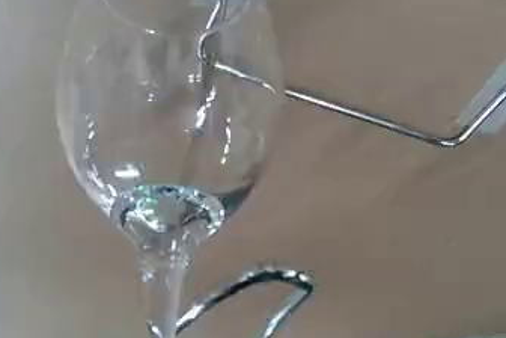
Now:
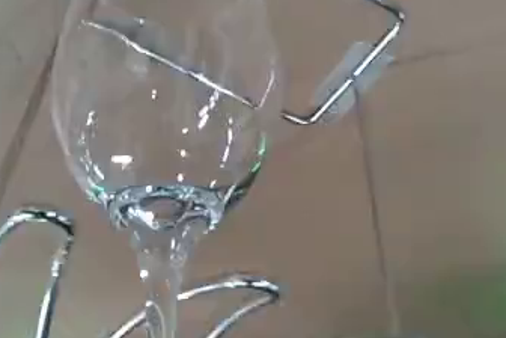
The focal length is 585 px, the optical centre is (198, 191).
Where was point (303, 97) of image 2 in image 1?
[449, 116]
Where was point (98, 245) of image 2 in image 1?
[221, 288]
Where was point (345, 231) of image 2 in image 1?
[494, 259]
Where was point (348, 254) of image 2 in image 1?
[497, 284]
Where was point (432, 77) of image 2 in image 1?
out of view
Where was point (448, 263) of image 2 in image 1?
out of view
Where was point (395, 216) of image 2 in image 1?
out of view
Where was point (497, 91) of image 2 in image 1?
out of view
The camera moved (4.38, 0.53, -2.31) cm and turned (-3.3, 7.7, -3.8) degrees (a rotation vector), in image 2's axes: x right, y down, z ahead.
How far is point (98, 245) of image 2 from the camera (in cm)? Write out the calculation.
In image 1: (221, 288)
Lens distortion: small
Corrected for the turn = (221, 288) rotated by (3.3, -7.7, 3.8) degrees = (137, 253)
Disparity in x = 137 − 98 = 39 px
Pixels from centre = 137 − 198 = -61 px
Depth = (focal length × move right − pixels from centre × move ahead) / disparity = (585 × 4.38 − (-61) × (-2.31)) / 39 = (2562.3 − 140.91) / 39 = 2421.39 / 39 = 62.1 cm
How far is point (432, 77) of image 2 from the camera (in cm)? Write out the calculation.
In image 1: out of view, so can't triangulate
Estimated depth ≈ 41.8 cm
